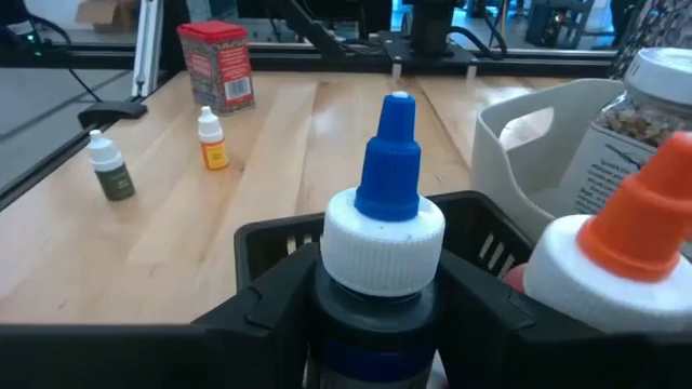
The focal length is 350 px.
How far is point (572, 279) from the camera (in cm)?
6.6
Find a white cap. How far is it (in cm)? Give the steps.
Location: (106, 157)
Opposite edges: (92, 130), (111, 168)
Apparent span = sqrt((111 - 92)**2 + (168 - 130)**2) = 42 px
Real span ~ 2.6 cm
Depth = focal length * real span / apparent span = 350 * 2.6 / 42 = 21.7 cm
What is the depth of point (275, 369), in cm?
6.4
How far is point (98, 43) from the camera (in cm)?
53.0
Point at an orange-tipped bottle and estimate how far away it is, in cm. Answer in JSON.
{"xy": [609, 273], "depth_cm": 6.6}
